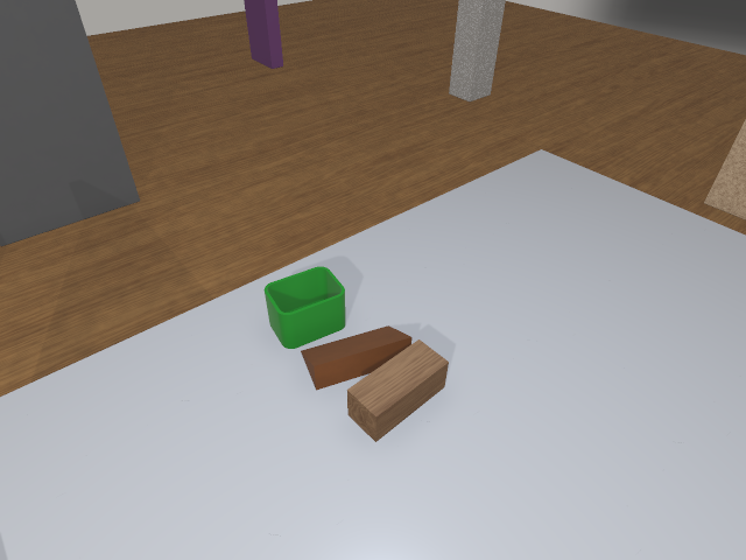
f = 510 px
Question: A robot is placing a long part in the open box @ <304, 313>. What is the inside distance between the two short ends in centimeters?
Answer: 9 cm.

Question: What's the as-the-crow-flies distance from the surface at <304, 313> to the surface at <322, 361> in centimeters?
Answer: 7 cm.

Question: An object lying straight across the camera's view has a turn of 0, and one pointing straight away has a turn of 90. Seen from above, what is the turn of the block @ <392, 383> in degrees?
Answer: 42°.

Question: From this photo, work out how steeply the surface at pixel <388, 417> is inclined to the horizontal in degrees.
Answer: 89°.

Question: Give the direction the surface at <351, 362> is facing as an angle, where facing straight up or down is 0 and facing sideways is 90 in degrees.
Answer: 89°.

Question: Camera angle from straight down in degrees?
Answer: 50°.

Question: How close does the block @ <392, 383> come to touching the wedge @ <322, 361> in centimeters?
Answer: 1 cm.

